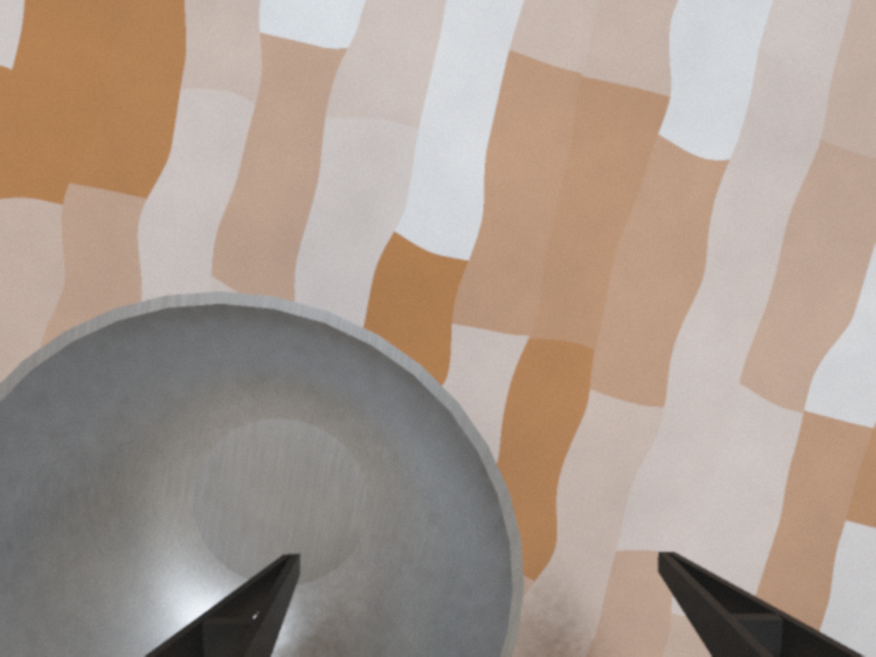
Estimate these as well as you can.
With the gripper as reference, the bowl at (x=241, y=477) sits to the left.
With the gripper as reference, pixel (x=179, y=66) sits to the left.
With the gripper as reference, pixel (x=605, y=182) sits to the right.
Straight-line range from the fingertips to pixel (x=461, y=296): 10.1 cm.
Measured along the approach axis, the fingertips are short of the bowl at (x=241, y=477) by 8.6 cm.
Ignoring sideways offset, pixel (x=179, y=66) is ahead of the fingertips along the tool axis by 9.0 cm.
